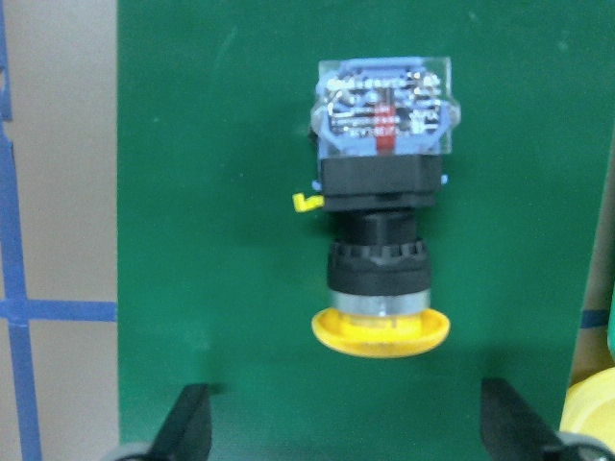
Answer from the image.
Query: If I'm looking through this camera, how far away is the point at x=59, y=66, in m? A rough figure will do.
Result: 0.19m
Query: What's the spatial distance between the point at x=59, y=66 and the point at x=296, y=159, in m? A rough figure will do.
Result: 0.13m
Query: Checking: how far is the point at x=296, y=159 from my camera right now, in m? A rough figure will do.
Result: 0.14m
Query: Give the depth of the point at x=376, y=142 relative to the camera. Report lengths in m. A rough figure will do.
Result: 0.12m
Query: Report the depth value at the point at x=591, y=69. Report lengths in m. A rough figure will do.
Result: 0.13m
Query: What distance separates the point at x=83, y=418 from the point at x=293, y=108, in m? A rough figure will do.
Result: 0.19m
